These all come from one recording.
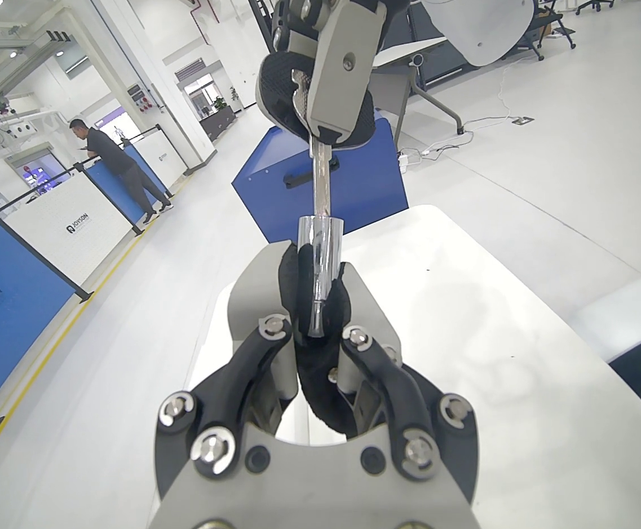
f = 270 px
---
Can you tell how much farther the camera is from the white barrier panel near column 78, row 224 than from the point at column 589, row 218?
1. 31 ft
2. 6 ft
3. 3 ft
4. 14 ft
2.
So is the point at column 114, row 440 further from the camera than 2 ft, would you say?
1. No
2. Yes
2.
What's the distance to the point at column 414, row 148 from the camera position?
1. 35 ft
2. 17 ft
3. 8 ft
3.
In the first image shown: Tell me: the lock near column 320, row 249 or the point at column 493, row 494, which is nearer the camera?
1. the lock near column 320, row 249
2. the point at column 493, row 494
1.
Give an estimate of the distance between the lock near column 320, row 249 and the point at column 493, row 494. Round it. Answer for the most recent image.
1 ft.
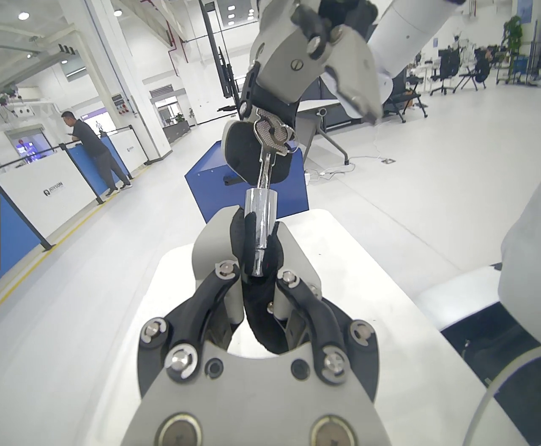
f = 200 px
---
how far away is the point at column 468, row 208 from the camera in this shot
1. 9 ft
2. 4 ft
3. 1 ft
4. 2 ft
2.
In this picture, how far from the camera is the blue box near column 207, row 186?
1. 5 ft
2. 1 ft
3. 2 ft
3.
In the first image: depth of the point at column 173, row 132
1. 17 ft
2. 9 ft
1.
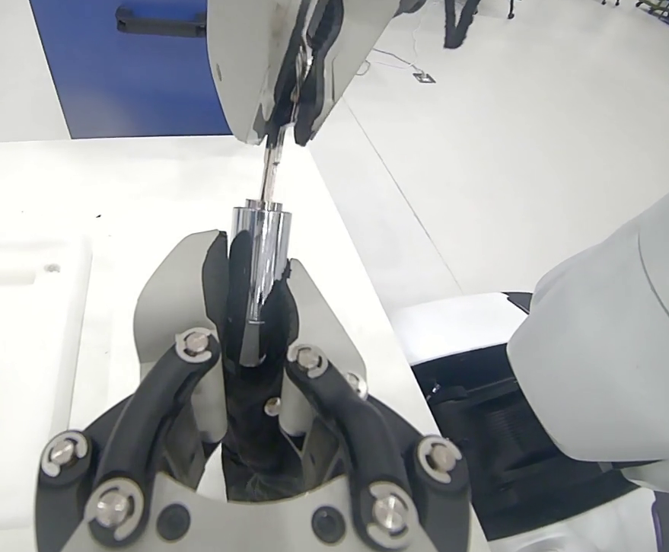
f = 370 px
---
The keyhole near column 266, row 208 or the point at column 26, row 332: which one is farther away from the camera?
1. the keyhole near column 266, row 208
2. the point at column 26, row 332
2.
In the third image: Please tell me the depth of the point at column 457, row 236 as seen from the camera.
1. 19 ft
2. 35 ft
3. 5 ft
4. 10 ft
3.
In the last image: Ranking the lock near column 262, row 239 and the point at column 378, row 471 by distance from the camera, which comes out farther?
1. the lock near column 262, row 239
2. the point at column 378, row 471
1.
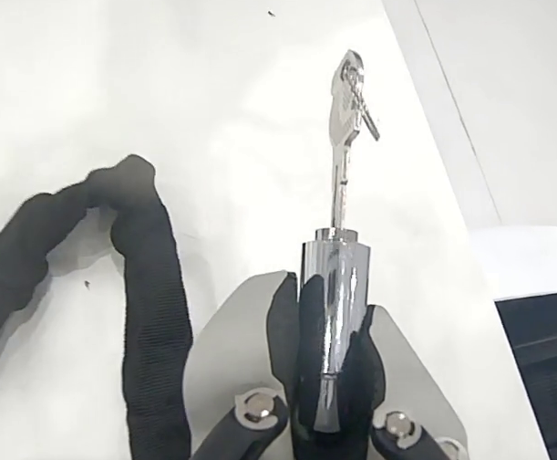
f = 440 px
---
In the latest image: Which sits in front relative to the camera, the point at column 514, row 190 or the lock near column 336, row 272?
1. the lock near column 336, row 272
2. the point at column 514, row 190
1.
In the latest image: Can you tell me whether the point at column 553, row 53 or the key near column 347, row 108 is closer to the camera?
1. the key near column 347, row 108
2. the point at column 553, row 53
1.
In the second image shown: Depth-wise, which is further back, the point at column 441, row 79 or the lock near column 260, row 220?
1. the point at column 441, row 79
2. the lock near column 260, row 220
1.
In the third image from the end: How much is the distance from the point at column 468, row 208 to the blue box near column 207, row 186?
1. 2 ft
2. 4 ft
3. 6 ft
3.
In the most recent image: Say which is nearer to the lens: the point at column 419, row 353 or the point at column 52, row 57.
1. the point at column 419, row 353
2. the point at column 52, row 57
1.
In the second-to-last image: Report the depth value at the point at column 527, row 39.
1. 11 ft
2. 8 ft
1.
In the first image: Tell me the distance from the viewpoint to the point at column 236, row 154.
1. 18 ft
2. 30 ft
1.
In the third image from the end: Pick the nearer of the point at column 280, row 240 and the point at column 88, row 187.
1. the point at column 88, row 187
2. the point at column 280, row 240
2.
